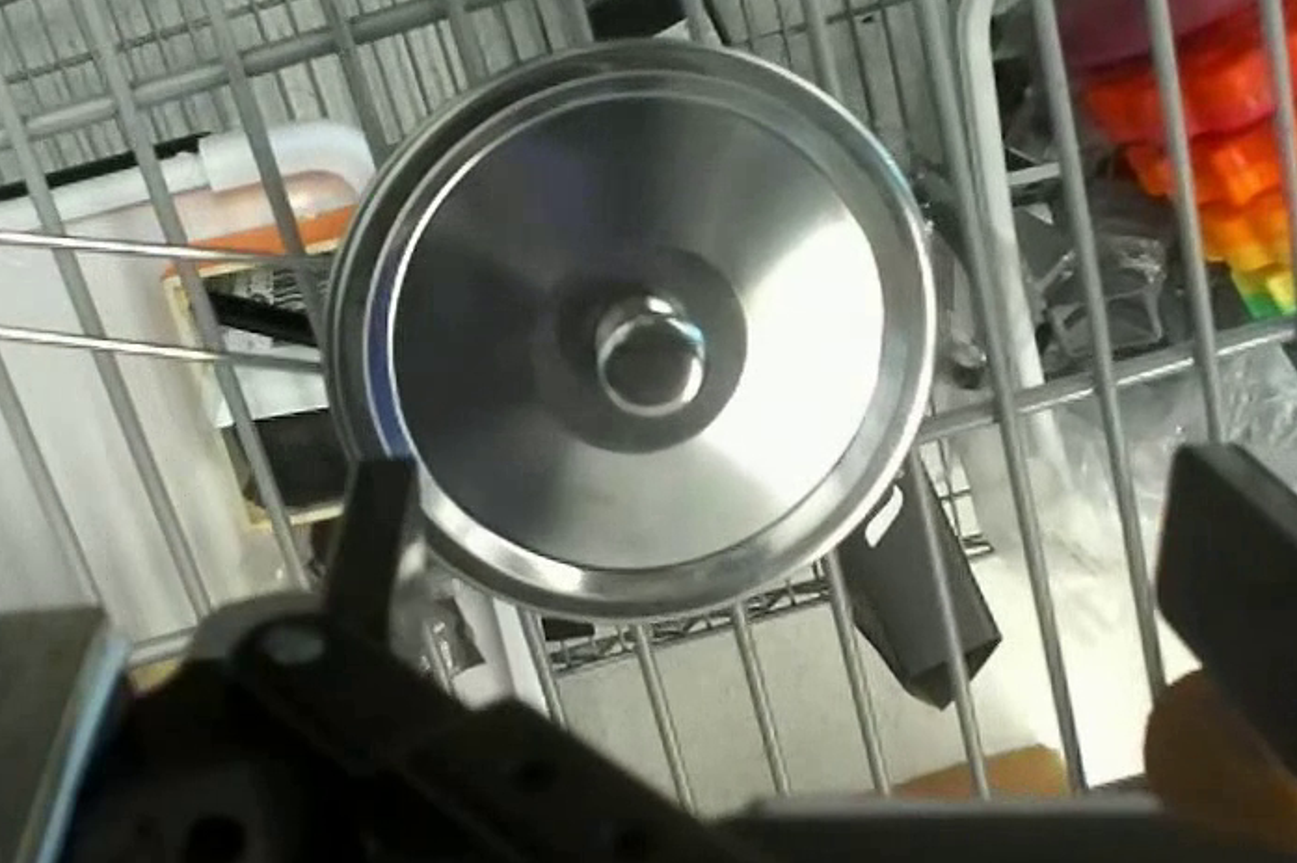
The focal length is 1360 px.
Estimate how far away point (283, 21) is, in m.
0.859
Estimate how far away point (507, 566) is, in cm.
23.3
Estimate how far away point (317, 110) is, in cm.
86.6
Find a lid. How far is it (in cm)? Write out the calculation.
Position in the image: (631, 298)
Edge pixels: (461, 102), (822, 552)
Apparent size = √((822 - 461)² + (552 - 102)²) = 577 px
Real size ≈ 9.7 cm
Depth = focal length · real size / apparent size = 1360 · 9.7 / 577 = 22.9 cm
